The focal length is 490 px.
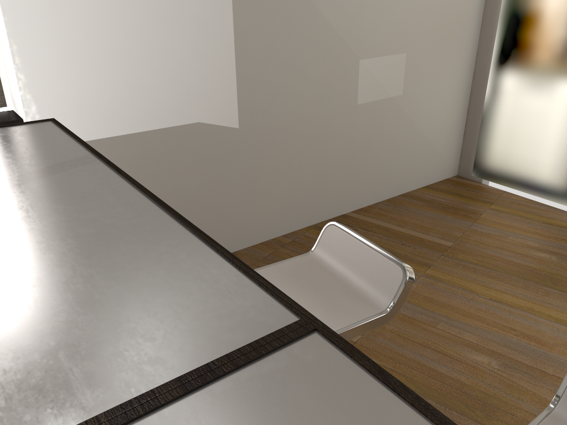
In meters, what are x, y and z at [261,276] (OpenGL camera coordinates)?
(-0.04, -0.11, -0.81)

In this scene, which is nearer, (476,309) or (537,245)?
(476,309)

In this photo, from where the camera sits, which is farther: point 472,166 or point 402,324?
point 472,166

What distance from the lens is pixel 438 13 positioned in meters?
3.58

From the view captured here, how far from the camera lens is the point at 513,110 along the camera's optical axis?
12.7ft

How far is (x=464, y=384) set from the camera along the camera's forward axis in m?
2.13

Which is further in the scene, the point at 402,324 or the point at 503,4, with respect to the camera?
the point at 503,4

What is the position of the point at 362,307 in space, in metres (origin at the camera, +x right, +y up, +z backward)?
(0.23, -0.27, -1.39)

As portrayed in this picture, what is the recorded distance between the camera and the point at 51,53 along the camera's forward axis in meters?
2.16

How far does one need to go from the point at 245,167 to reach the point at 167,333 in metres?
2.37

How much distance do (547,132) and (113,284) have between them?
3.77 meters

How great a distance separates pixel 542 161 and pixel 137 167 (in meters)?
3.03

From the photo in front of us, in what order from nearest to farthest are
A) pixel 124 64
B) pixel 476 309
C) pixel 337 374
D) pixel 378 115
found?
pixel 337 374 → pixel 124 64 → pixel 476 309 → pixel 378 115

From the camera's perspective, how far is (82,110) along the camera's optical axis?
7.62ft

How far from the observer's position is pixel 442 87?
3.91m

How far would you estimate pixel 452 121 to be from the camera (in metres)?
4.15

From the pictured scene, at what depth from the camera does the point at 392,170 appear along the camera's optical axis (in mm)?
3884

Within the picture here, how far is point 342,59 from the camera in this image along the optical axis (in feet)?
10.4

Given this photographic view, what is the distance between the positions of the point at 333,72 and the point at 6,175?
2.33 m

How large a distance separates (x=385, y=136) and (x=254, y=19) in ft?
4.72

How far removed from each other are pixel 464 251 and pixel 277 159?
136 centimetres

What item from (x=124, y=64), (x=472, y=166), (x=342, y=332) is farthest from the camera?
(x=472, y=166)

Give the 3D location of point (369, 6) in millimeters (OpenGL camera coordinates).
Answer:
(552, 1330, -3167)
